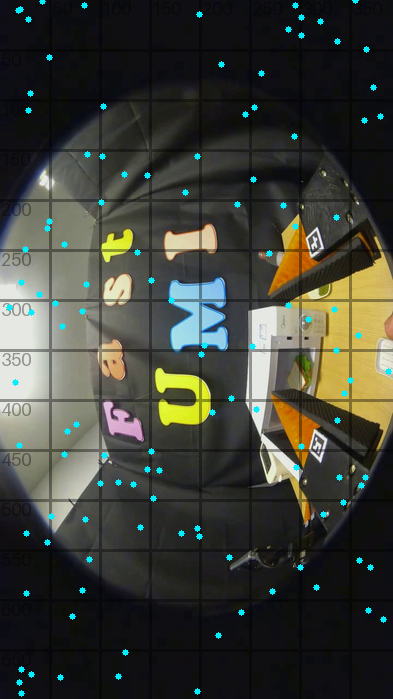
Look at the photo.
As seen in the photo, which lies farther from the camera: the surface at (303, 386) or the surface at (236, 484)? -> The surface at (236, 484).
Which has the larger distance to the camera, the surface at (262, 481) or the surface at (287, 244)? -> The surface at (262, 481).
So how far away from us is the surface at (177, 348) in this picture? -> 84.3 cm.
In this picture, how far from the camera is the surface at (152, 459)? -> 95.8 cm.
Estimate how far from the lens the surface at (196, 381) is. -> 84.0 cm.
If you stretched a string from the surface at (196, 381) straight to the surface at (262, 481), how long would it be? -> 85.8 cm.
